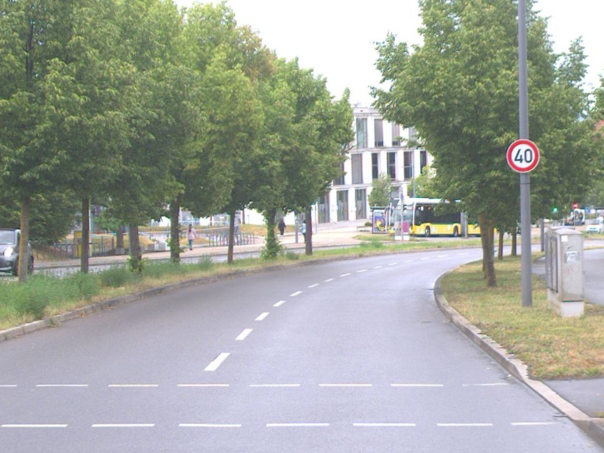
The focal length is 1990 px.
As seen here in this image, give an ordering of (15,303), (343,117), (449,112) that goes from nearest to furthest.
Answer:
(15,303) → (449,112) → (343,117)

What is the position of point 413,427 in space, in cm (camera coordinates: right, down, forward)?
(89, 159, 1577)

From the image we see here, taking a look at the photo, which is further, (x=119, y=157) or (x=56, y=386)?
(x=119, y=157)

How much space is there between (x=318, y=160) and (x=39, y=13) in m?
35.6

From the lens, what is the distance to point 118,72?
3785 centimetres

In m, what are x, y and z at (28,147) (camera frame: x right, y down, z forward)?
(-5.05, -1.43, 36.94)

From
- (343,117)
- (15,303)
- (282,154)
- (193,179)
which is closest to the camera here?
(15,303)

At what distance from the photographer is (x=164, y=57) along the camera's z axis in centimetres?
4584

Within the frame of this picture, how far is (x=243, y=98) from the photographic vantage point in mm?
52620

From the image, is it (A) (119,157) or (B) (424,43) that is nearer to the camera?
(A) (119,157)

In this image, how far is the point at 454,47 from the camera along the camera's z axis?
45809 millimetres

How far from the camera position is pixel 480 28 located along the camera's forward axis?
43966 mm

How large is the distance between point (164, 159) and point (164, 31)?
2.91 m

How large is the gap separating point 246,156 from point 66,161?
75.5 ft

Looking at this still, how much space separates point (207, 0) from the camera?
182ft

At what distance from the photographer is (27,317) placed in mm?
31536

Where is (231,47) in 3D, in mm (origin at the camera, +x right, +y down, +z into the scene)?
(-1919, -4824, 54424)

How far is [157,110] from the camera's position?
38.8 metres

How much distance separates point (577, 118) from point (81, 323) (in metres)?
15.6

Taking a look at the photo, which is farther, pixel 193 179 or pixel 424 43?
pixel 193 179

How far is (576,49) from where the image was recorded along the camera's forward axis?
1812 inches

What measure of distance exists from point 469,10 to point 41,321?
18123 mm

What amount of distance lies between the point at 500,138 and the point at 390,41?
12.1ft
